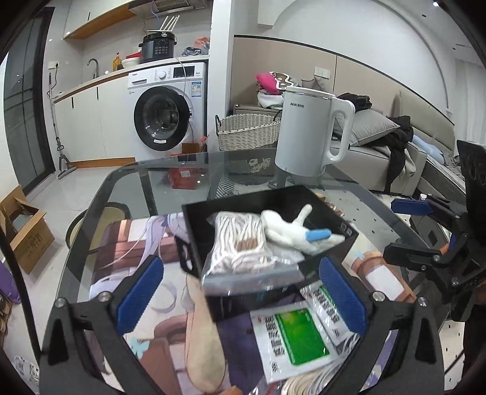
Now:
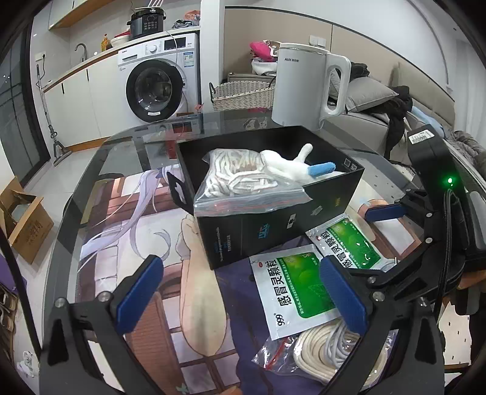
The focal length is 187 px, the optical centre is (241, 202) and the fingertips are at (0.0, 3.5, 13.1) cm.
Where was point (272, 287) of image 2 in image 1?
[269, 340]
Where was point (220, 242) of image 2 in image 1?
[222, 302]
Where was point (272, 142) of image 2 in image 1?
[273, 201]
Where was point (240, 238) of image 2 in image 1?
[240, 299]
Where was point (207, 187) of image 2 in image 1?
[212, 263]
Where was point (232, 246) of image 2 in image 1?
[233, 306]
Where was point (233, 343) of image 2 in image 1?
[230, 383]
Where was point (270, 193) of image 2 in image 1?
[267, 273]
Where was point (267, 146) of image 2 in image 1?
[268, 206]
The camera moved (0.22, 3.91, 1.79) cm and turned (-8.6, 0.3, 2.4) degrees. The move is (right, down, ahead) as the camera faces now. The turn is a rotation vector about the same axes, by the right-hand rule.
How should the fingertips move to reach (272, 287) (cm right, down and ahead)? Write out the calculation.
Match in image 1: (269, 340)
Lens distortion: too large to triangulate
Estimated depth ≈ 15.2 cm
Right of the camera ≈ 2.7 cm
Down from the camera ≈ 7.6 cm
Offset = (right, down, depth) - fingertips = (2.7, 7.6, 15.2) - (0.0, 3.5, 13.1) = (2.7, 4.1, 2.1) cm
Between the fingers? no
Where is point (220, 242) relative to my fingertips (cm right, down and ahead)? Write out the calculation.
Match in image 1: (222, 302)
Lens distortion: too large to triangulate
Estimated depth ≈ 13.9 cm
Right of the camera = (x - centre x) × depth / focal length = (220 - 241) × 13.9 / 187 = -1.6 cm
Down from the camera = (y - centre y) × depth / focal length = (242 - 202) × 13.9 / 187 = 3.0 cm
Offset = (right, down, depth) - fingertips = (-1.6, 3.0, 13.9) - (0.0, 3.5, 13.1) = (-1.6, -0.5, 0.8) cm
Between the fingers? maybe
